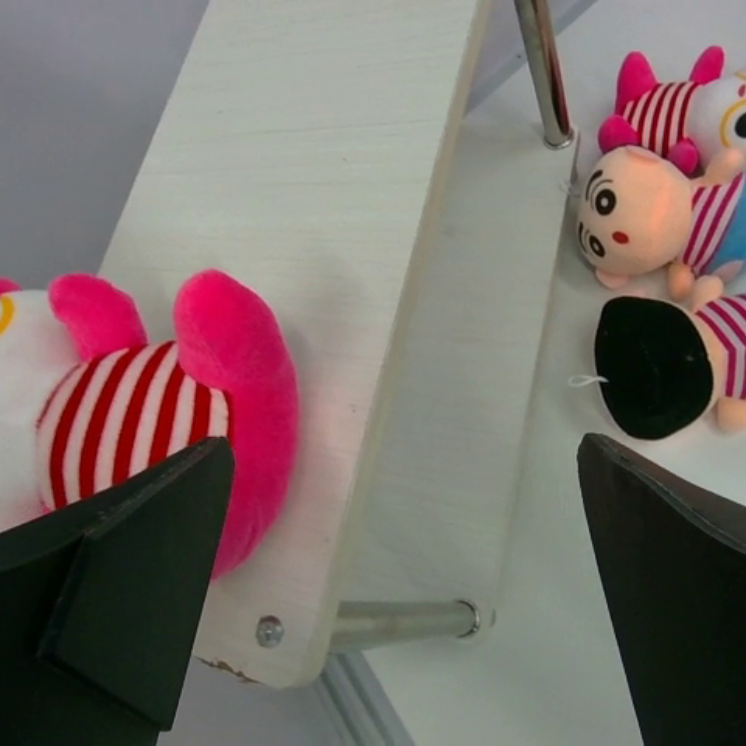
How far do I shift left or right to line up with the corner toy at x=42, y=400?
134 mm to the left.

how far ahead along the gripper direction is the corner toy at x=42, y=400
Roughly 54 mm.

